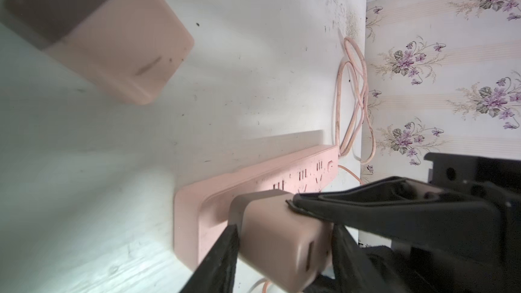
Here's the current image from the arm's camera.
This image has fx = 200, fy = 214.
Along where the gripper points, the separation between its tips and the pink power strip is 3.7 in.
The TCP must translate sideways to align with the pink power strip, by 0.6 in right.
